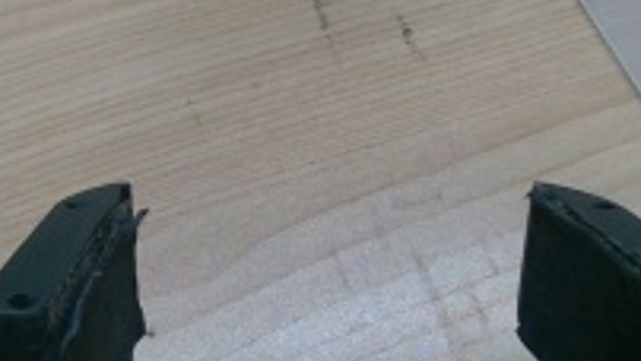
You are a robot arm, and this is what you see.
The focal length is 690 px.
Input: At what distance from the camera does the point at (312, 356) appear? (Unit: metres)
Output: approximately 0.163 metres
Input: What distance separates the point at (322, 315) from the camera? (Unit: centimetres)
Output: approximately 16.7 centimetres
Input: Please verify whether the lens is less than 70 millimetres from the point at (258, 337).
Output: no
